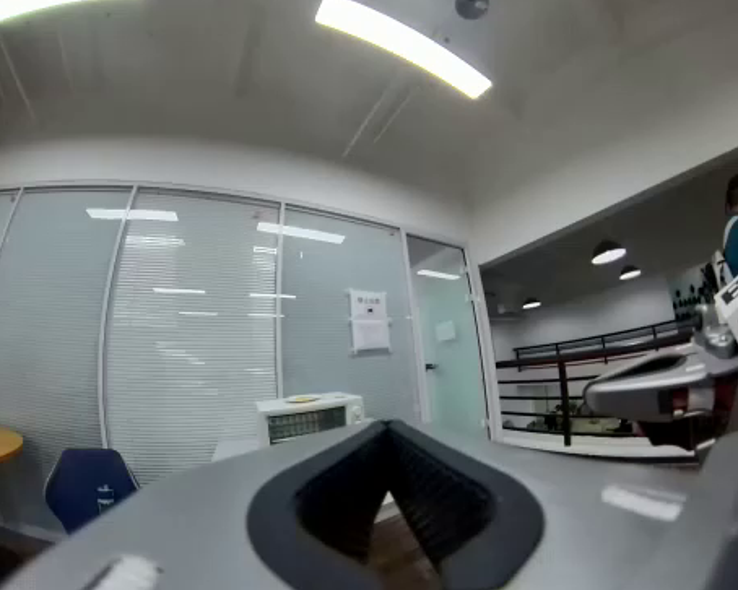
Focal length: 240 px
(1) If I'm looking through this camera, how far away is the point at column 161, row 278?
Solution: 1.22 m.
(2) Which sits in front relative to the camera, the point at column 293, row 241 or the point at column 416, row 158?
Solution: The point at column 293, row 241.
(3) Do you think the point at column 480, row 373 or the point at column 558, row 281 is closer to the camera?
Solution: The point at column 480, row 373.
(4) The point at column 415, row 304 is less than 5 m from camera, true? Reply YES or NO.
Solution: YES.
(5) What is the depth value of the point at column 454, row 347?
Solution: 2.23 m.
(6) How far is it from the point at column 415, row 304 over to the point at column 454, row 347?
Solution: 0.62 m.
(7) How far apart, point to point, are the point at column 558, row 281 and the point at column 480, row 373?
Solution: 4.69 m.
